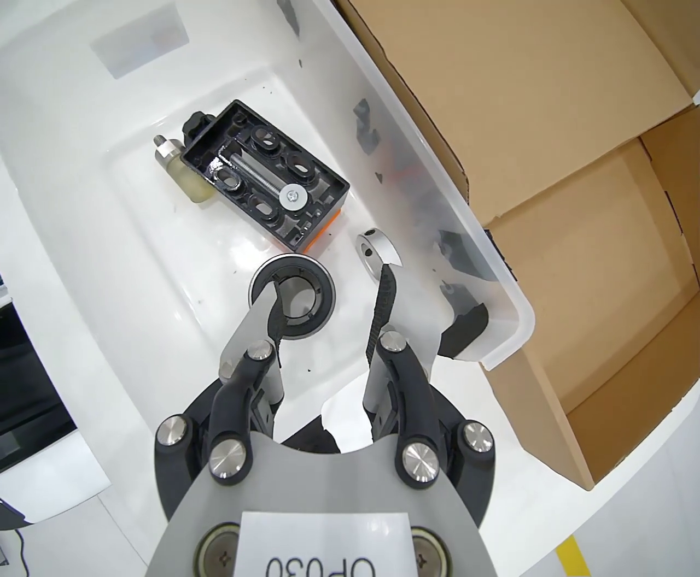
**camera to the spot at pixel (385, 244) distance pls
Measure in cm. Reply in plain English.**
Relative to the camera, the spot at pixel (385, 244) sits at a depth of 18.1 cm.

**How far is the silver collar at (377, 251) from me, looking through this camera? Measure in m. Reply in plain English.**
The depth of the silver collar at (377, 251) is 0.181 m.

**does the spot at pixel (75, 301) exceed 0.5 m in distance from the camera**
no

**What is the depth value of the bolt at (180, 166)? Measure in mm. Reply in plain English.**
Looking through the camera, the bolt at (180, 166) is about 197 mm away.

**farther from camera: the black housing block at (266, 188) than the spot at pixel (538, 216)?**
no

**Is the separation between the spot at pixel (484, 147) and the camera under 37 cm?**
yes

